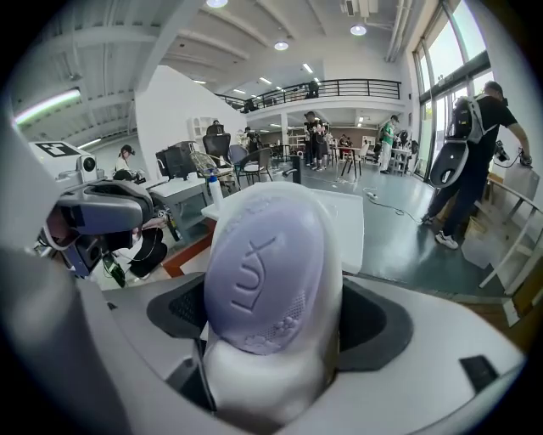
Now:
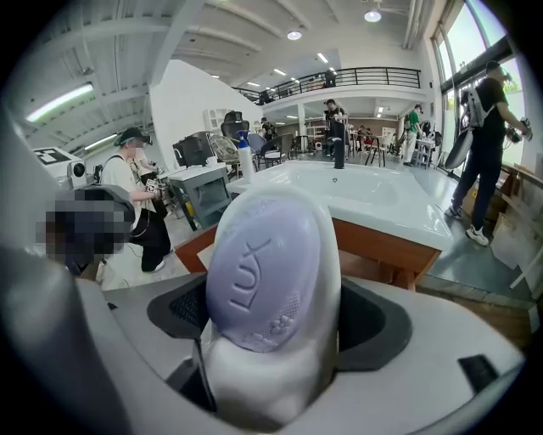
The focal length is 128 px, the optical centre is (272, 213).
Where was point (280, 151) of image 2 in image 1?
[258, 164]
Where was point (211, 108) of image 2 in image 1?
[195, 116]
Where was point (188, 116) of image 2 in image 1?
[172, 124]
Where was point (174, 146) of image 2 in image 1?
[157, 155]
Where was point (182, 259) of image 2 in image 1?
[166, 270]
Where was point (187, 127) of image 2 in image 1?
[171, 136]
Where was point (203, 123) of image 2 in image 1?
[186, 132]
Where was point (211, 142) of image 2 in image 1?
[192, 157]
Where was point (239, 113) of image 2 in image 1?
[221, 126]
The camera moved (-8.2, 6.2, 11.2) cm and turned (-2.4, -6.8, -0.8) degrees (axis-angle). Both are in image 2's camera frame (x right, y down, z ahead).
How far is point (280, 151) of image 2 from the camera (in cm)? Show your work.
Same point in image 1: (258, 164)
Lens distortion: small
Without the rotation = (258, 164) rotated by (2.4, 6.8, 0.8) degrees = (274, 158)
Disparity in y = 158 - 151 = 7 px, too small to triangulate
Estimated depth ≈ 158.1 cm
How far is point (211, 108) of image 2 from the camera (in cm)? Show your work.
Same point in image 1: (195, 116)
Lens distortion: too large to triangulate
Estimated depth ≈ 298.1 cm
